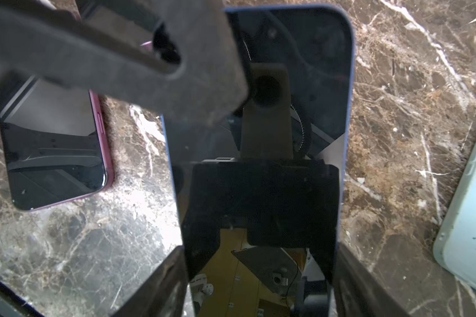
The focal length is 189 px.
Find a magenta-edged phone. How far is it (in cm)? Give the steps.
Pixel: (55, 143)
Edges: (46, 82), (65, 201)
Span in the image = sqrt((65 - 46)**2 + (201 - 82)**2) = 121 px
Real span ~ 9.1 cm
Depth = focal length * real span / span in the image = 189 * 9.1 / 121 = 14.2 cm
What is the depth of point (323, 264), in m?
0.086
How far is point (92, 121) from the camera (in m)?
0.151
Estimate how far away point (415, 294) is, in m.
0.164
